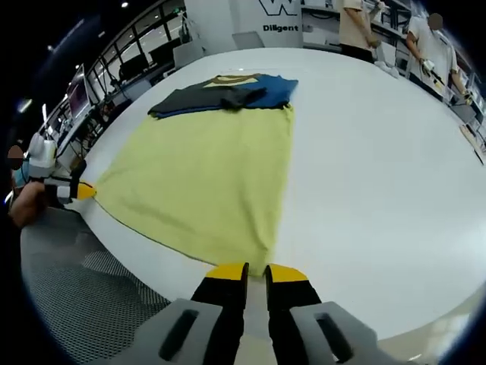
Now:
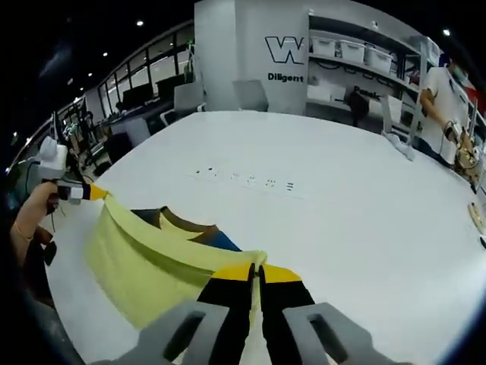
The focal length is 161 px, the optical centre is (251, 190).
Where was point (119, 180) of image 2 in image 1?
[157, 93]
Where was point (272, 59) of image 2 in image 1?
[266, 13]
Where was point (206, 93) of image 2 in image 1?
[205, 49]
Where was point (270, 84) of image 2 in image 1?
[266, 34]
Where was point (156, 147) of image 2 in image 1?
[183, 74]
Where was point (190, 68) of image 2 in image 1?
[185, 30]
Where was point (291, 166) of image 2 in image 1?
[297, 62]
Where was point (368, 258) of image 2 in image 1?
[360, 91]
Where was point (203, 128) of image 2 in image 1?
[221, 59]
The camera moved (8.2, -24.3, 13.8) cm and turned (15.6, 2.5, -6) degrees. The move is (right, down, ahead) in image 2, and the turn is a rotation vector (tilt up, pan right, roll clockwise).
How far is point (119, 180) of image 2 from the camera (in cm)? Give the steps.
Match in image 1: (157, 93)
Lens distortion: too large to triangulate
Depth ≈ 39.4 cm
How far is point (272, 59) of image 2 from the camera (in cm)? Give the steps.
Match in image 1: (266, 13)
Lens distortion: too large to triangulate
Depth ≈ 175.6 cm
